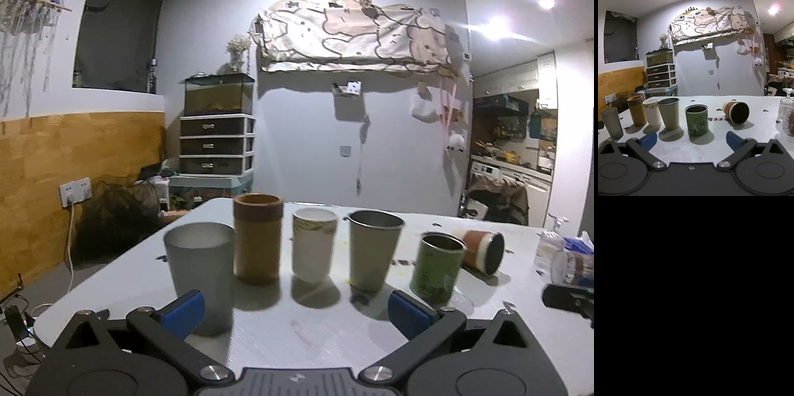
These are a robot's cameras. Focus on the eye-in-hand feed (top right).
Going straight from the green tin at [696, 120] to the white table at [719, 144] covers 9.7 centimetres.
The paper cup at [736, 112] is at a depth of 37.6 centimetres.
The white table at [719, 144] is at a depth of 28.9 centimetres.
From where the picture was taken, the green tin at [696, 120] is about 32.6 centimetres away.
